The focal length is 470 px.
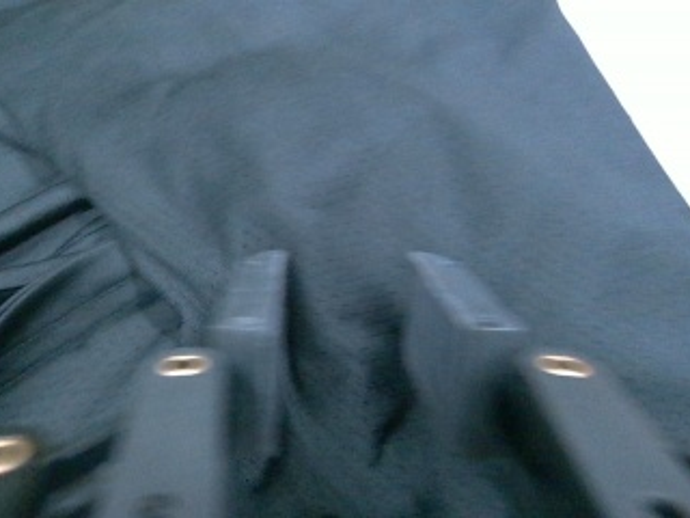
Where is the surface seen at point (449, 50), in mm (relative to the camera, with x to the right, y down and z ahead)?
(39, -78, 180)

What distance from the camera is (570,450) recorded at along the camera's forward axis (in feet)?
0.170

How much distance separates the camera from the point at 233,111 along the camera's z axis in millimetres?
154

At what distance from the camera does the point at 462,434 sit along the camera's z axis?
0.241ft

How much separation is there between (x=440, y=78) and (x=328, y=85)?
0.132 ft

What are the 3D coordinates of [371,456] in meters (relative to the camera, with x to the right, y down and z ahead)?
(0.005, 0.039, 0.092)

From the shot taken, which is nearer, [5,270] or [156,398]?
[156,398]

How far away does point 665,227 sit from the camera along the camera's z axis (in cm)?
13.1

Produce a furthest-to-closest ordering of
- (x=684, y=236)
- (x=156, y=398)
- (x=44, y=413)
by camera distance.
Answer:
(x=684, y=236), (x=44, y=413), (x=156, y=398)

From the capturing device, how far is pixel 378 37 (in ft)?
0.594

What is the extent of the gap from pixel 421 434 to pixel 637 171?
113 mm

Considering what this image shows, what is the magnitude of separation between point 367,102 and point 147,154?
0.245ft

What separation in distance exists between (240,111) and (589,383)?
13.0 centimetres

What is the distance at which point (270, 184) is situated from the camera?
0.412 ft

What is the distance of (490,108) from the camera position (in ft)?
0.536

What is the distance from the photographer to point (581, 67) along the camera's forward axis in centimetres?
18.3

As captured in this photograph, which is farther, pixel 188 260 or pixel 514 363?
pixel 188 260

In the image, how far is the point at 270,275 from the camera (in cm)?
8.6

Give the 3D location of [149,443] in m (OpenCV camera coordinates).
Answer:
(-0.022, 0.021, 0.052)

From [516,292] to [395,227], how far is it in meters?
0.034

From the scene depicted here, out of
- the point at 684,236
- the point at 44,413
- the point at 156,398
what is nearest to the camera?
the point at 156,398

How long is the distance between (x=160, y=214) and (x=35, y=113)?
7.7cm

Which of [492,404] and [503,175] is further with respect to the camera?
[503,175]
